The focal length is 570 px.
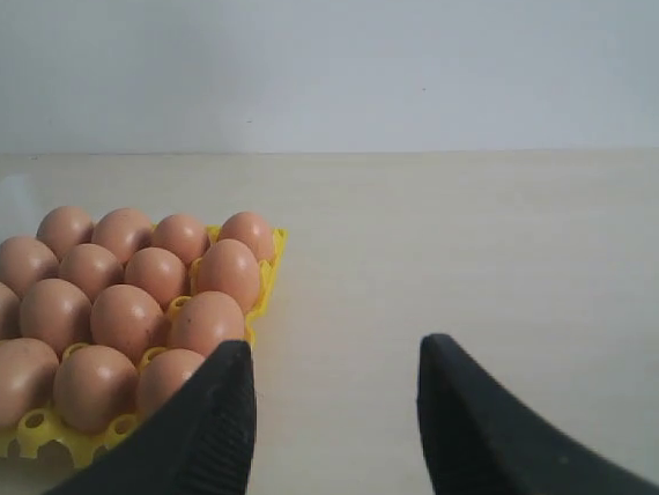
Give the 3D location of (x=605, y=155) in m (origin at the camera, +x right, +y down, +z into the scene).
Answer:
(0.328, -0.110, 0.680)

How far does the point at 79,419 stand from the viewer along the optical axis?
292 mm

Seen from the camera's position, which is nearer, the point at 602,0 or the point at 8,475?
the point at 8,475

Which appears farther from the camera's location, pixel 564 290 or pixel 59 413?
pixel 564 290

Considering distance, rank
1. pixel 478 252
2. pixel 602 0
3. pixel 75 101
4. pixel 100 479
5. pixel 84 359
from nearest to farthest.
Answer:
1. pixel 100 479
2. pixel 84 359
3. pixel 478 252
4. pixel 602 0
5. pixel 75 101

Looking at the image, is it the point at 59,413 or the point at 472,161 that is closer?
the point at 59,413

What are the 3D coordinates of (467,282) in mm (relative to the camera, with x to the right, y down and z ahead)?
(114, 29, 474)

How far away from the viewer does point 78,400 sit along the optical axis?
11.44 inches

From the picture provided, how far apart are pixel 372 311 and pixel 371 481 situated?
146 mm

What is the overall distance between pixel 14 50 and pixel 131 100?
136 mm

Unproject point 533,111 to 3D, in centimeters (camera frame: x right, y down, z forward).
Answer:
(23.9, -15.9, 66.5)

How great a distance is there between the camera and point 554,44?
62.0 centimetres

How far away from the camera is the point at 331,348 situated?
41.0cm

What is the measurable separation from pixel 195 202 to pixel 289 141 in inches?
6.33

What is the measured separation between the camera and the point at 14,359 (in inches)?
12.17

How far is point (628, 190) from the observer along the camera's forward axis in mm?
605

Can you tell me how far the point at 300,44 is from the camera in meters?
0.630

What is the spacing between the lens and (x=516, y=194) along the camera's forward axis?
60.0 cm

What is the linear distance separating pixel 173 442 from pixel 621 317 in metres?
0.426

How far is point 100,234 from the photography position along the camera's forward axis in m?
0.425

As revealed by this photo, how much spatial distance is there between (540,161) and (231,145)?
1.224 feet

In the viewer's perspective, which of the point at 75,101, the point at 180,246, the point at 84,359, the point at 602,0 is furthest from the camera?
the point at 75,101

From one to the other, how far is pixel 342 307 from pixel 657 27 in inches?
18.38
